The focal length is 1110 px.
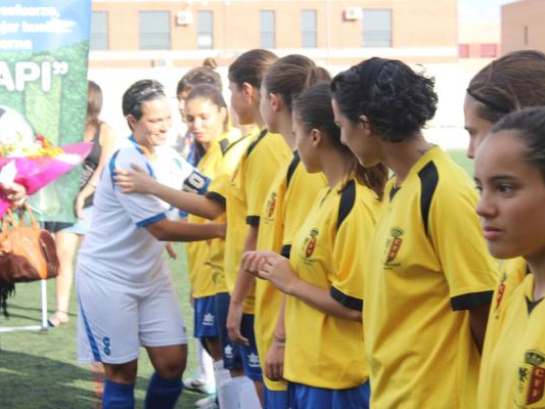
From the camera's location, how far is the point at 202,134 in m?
5.96

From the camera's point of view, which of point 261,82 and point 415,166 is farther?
point 261,82

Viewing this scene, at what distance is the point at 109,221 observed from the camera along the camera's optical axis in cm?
520

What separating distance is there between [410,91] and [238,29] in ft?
192

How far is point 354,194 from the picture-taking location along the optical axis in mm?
3469

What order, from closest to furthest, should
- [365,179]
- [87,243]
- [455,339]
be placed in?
1. [455,339]
2. [365,179]
3. [87,243]

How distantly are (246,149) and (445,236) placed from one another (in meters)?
2.00

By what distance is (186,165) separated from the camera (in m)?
5.49

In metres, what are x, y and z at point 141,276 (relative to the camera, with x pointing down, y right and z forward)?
(0.34, -0.61, 5.19)

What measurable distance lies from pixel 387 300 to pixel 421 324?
0.36 ft

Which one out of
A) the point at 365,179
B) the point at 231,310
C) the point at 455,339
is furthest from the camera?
the point at 231,310

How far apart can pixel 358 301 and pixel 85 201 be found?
5.78m

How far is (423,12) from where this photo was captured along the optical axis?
204ft

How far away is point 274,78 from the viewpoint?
13.7ft

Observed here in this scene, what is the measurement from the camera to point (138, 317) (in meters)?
5.25

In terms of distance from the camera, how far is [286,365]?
369 centimetres

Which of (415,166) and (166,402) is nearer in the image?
(415,166)

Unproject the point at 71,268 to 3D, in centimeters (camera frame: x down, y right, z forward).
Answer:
(53, -168, 926)

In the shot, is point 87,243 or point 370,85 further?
point 87,243

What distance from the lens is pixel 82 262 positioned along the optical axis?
17.4ft

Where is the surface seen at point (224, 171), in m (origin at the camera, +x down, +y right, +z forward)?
(-0.16, -0.23, 5.25)

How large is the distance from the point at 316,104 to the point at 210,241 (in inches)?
86.8

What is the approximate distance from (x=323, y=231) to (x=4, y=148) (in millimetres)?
3277
